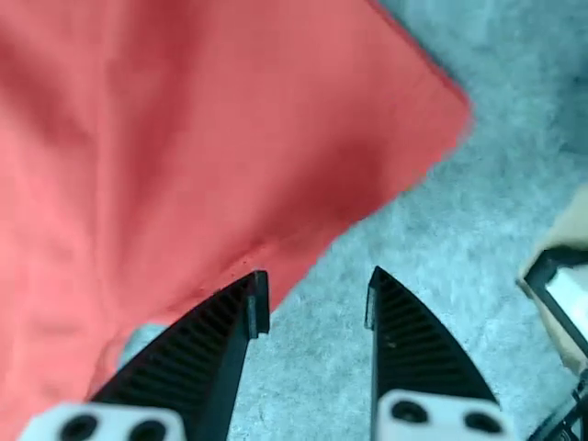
Input: Tell me: point (435, 38) or point (254, 390), which is nearer the camera? Format: JSON
Output: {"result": "point (435, 38)"}
Input: Tell me: point (354, 219) or point (494, 334), which is nearer the camera? Format: JSON
Output: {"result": "point (354, 219)"}
Input: Tell me: point (51, 392) or point (523, 28), which is nearer the camera? Format: JSON
Output: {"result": "point (523, 28)"}
Input: Point (395, 91) is less than 27 cm from camera, true? Format: JSON
Output: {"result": true}
